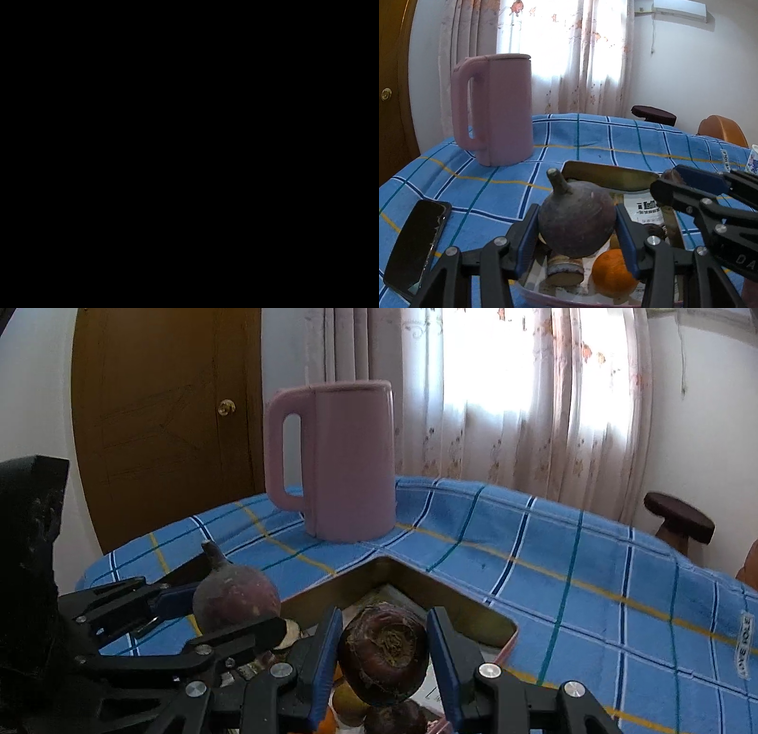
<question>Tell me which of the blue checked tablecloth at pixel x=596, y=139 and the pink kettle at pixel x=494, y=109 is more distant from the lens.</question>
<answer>The blue checked tablecloth sits farther back.</answer>
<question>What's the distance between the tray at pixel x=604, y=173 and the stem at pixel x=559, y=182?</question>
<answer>The distance is about 18.0 cm.</answer>
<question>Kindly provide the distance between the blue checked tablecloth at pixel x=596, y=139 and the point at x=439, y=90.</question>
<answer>Roughly 77.7 cm in a straight line.</answer>
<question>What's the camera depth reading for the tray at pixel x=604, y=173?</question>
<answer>Roughly 26.2 cm from the viewpoint.</answer>
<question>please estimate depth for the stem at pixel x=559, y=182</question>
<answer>It's about 9.3 cm away.</answer>
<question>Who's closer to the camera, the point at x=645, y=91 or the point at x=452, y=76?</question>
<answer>The nearer one is the point at x=452, y=76.</answer>
